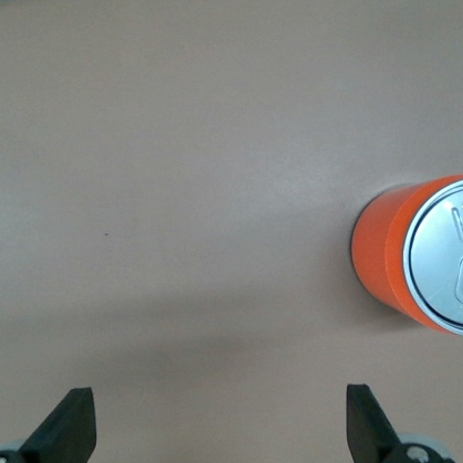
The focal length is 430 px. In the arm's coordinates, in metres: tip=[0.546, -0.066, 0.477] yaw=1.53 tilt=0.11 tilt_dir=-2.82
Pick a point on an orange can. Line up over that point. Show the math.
Orange can: at (385, 260)
Where the gripper would land: (252, 274)
Error right in the picture ≈ 0.154 m
Error up in the picture ≈ 0.028 m
Picture right, in the arm's axes = (cos(yaw), sin(yaw)) = (cos(1.53), sin(1.53)) = (0.041, 0.999)
Picture up, in the arm's axes = (-sin(yaw), cos(yaw)) = (-0.999, 0.041)
Move = error right * picture right + error up * picture up = 0.154 * (0.041, 0.999) + 0.028 * (-0.999, 0.041) = (-0.022, 0.155) m
New position = tip + move = (0.546, -0.066) + (-0.022, 0.155) = (0.524, 0.089) m
Distance to move = sqrt((-0.022)^2 + 0.155^2) = 0.157 m
Lined up already (within 0.02 m)? 0.157 >= 0.02, so no
